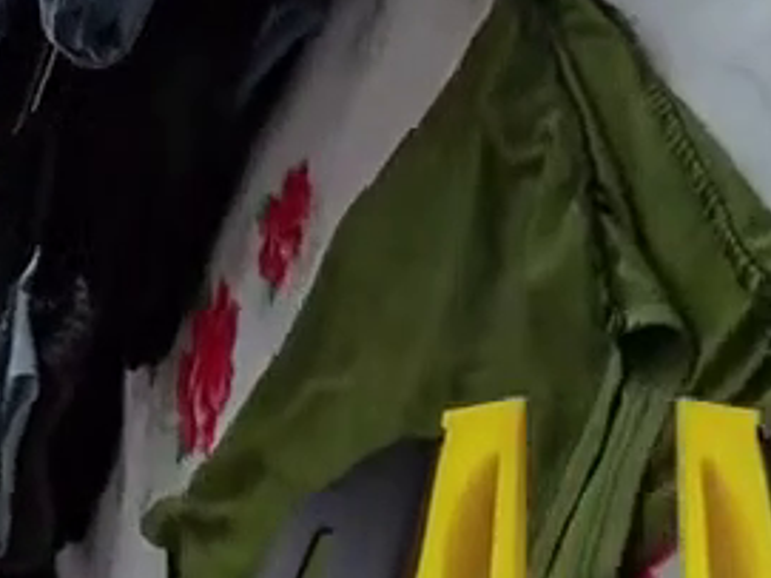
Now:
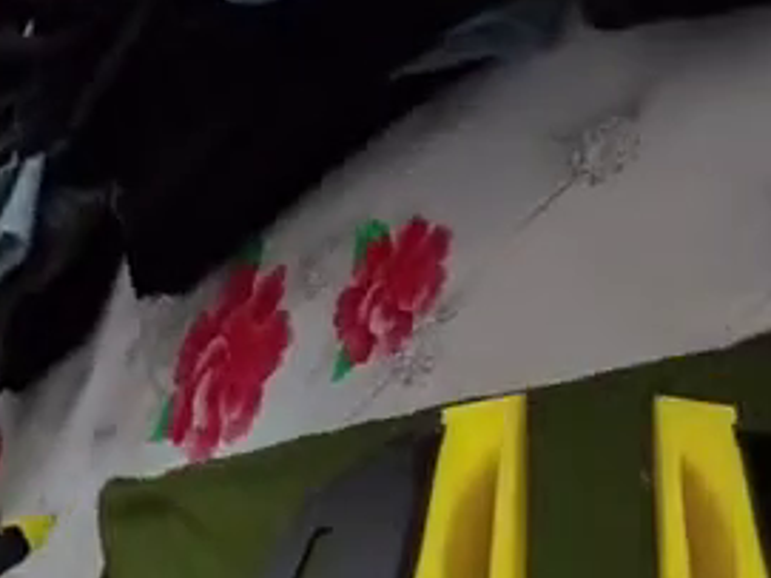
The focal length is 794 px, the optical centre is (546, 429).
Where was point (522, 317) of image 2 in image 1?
[353, 179]
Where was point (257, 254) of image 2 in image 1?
[207, 283]
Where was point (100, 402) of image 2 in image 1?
[138, 487]
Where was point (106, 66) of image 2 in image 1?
[41, 185]
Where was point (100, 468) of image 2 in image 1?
[153, 526]
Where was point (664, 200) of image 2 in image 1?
[407, 36]
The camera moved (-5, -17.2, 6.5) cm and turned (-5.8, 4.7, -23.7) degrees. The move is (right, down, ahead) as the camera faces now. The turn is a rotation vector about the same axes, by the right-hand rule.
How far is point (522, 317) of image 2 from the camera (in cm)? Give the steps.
In image 1: (353, 179)
Lens distortion: too large to triangulate
Depth by eye ~ 31.8 cm
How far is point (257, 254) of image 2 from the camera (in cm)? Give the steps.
In image 1: (207, 283)
Lens distortion: too large to triangulate
Depth by eye ~ 50.3 cm
